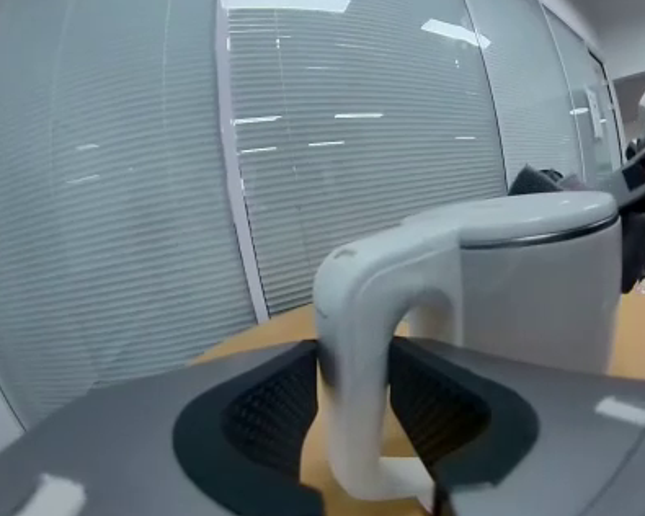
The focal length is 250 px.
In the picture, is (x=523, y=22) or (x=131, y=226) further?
(x=523, y=22)

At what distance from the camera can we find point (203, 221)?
61.4 centimetres

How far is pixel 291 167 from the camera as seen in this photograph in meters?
0.651

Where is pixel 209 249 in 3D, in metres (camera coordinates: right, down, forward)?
(-0.295, -0.019, 0.631)

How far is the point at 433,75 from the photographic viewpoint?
69.7 cm

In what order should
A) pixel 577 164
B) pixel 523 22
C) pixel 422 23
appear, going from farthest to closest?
pixel 577 164 > pixel 523 22 > pixel 422 23

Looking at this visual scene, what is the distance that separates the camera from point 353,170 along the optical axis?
69.5cm

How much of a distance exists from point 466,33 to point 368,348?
51.78 inches

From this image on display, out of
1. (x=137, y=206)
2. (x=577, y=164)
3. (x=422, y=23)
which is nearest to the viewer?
(x=137, y=206)

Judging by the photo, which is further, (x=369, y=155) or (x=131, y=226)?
(x=369, y=155)

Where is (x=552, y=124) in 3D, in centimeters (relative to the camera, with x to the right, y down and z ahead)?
(132.8, -74.8, 92.8)

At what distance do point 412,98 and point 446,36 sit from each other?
1.301 ft

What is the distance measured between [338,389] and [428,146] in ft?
2.806

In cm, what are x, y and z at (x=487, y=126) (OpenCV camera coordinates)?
(68.3, -54.3, 79.6)

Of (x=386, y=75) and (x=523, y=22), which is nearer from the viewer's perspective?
(x=386, y=75)

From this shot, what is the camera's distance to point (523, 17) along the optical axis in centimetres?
77.1

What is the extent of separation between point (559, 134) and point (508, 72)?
0.581 m

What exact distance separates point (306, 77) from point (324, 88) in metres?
0.063

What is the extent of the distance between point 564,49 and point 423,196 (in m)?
1.988

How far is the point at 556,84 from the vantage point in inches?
35.84

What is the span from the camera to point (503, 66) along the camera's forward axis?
2.523ft

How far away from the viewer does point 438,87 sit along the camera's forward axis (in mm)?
710

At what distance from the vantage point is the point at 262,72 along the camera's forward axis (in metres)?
0.577
